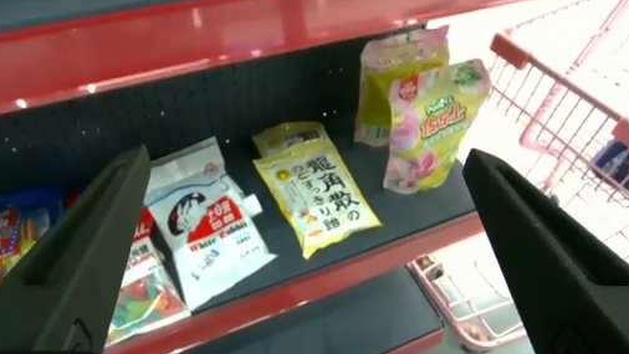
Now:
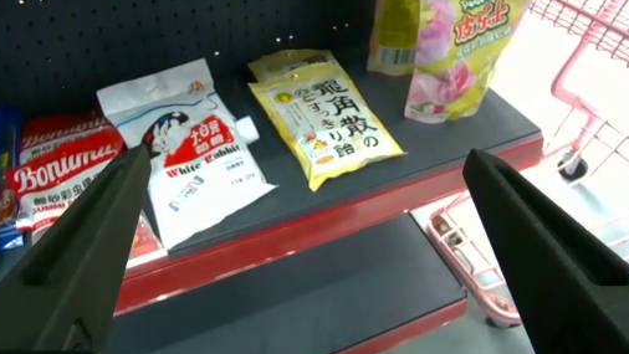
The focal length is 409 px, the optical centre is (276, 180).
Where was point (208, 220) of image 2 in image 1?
[222, 286]
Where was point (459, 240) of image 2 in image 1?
[439, 273]
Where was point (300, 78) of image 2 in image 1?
[296, 155]
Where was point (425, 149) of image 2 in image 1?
[400, 219]
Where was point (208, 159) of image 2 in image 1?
[222, 235]
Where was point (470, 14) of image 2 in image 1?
[433, 116]
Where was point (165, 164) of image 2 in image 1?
[188, 240]
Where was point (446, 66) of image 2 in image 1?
[415, 154]
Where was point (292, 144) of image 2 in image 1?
[289, 217]
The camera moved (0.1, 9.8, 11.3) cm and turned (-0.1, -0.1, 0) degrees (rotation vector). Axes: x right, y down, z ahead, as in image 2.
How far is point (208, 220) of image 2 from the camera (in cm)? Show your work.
Match in image 1: (222, 286)
Lens distortion: small
Without the rotation = (222, 286) rotated by (0.1, 0.1, 0) degrees = (223, 285)
Parallax in y = 285 - 220 = 65 px
Pixels from centre = 285 - 180 = 105 px
Depth = (focal length · move down - pixels from centre · move ahead) / parallax = (409 · 9.8 - 105 · 11.3) / 65 = (4008.2 - 1186.5) / 65 = 2821.7 / 65 = 43.4 cm
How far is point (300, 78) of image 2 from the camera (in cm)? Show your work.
Match in image 1: (296, 155)
Lens distortion: small
Without the rotation = (296, 155) rotated by (0.1, 0.1, 0) degrees = (297, 154)
Parallax in y = 154 - 78 = 76 px
Pixels from centre = 154 - 180 = -26 px
Depth = (focal length · move down - pixels from centre · move ahead) / parallax = (409 · 9.8 - (-26) · 11.3) / 76 = (4008.2 - (-293.8)) / 76 = 4302 / 76 = 56.6 cm
